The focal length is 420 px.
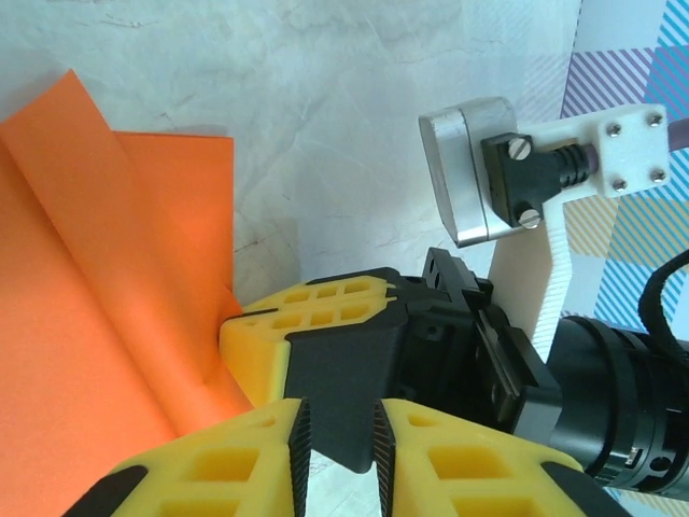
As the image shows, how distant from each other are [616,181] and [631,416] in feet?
0.246

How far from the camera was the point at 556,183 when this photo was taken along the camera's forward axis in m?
0.111

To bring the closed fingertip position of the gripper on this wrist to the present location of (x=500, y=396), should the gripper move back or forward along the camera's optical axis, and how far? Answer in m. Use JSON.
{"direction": "forward", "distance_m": 0.019}

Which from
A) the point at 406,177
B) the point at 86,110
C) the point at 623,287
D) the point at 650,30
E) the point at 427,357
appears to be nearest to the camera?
the point at 86,110

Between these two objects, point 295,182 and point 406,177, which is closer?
point 295,182

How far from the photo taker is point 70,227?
10.9 cm

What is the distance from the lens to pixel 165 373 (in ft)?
0.438

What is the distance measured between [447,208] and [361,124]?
0.302 ft

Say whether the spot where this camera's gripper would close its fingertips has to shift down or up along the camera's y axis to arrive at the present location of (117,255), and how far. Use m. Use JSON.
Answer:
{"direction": "up", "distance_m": 0.036}

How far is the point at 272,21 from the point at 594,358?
6.33 inches

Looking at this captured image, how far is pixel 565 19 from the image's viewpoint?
43.8 centimetres

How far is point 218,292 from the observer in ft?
0.500

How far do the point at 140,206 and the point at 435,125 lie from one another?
87 mm

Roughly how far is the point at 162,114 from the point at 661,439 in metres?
0.183

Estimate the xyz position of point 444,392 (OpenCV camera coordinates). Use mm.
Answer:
(34, 43, 136)

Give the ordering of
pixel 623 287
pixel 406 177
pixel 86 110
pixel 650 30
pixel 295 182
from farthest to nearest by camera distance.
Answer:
pixel 623 287, pixel 650 30, pixel 406 177, pixel 295 182, pixel 86 110

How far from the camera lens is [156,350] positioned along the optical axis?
0.423 feet

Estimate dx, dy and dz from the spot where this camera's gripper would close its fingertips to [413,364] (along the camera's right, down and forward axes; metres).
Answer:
(0.023, -0.002, 0.042)

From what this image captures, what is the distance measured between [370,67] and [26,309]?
16.8 centimetres

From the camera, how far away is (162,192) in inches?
5.12

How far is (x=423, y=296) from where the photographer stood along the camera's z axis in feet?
0.468

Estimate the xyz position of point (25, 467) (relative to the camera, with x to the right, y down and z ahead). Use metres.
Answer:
(-0.087, 0.058, 0.116)

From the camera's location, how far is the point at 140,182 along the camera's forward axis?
12.3cm

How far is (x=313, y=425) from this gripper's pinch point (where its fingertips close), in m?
0.050

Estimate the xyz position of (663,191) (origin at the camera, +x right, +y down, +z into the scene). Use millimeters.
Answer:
(408, -86, 524)

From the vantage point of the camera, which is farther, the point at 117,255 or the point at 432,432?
the point at 117,255
